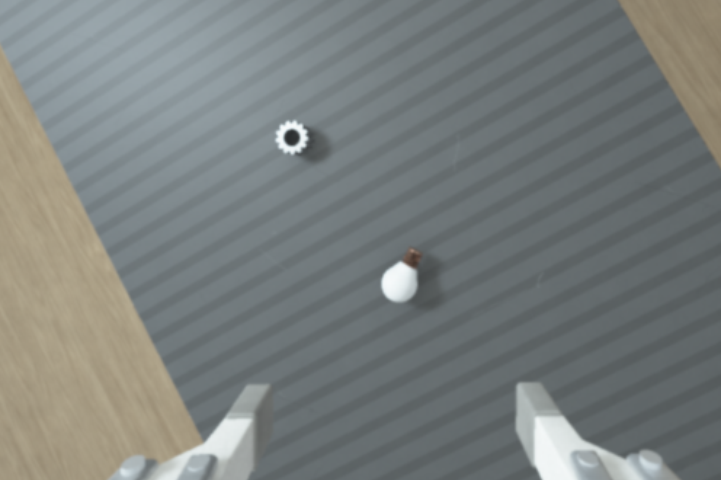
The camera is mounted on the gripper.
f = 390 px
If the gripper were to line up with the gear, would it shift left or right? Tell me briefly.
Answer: Pretty sure it's left.
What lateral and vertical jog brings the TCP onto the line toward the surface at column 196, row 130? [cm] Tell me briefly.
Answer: About 18.3 cm left and 11.4 cm up.
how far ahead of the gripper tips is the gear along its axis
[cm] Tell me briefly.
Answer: 22.2 cm more.
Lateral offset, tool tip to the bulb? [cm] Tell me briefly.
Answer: Probably 0.6 cm right.
